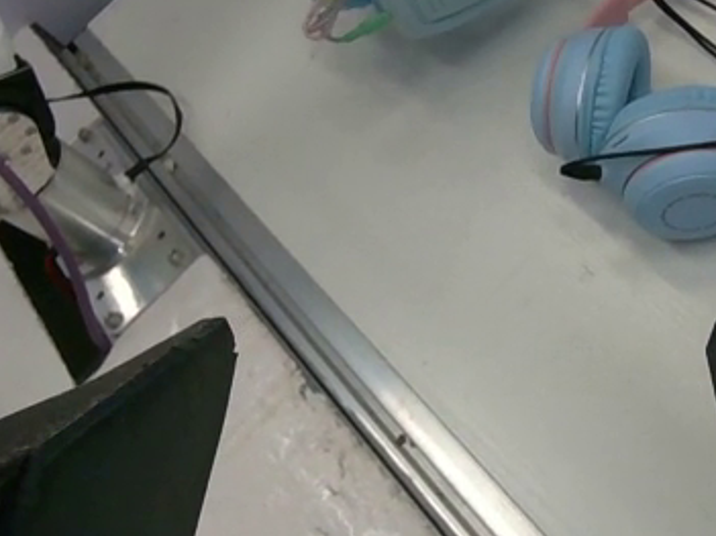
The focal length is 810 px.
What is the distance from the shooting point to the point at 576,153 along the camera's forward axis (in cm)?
41.3

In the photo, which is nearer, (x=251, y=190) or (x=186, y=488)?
(x=186, y=488)

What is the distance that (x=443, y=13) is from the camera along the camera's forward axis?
1.569ft

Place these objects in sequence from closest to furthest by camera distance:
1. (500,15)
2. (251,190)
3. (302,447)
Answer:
(302,447), (500,15), (251,190)

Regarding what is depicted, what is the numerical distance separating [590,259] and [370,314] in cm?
13.9

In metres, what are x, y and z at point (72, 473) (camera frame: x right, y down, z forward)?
(-0.032, 0.023, 0.098)

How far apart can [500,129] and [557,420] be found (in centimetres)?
19.3

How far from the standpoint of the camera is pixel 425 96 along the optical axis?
549mm

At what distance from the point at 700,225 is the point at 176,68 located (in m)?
0.471

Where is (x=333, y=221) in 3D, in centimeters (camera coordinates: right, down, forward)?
(-1.5, -3.2, 54.2)

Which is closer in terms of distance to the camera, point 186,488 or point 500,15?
point 186,488

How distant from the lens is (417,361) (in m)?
0.470

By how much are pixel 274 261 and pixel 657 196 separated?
27.1 centimetres

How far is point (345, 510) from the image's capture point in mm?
448

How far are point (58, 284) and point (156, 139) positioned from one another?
0.132m

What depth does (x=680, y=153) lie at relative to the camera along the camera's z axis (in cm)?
35.8

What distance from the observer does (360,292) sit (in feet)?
1.668

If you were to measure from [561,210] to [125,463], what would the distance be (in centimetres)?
38.6

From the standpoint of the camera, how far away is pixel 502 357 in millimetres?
444

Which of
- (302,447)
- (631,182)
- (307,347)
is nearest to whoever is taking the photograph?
(631,182)

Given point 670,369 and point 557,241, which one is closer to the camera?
point 670,369

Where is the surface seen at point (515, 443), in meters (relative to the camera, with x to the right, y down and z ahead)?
(0.083, 0.092, 0.422)

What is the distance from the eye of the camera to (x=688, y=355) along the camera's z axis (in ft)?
1.290
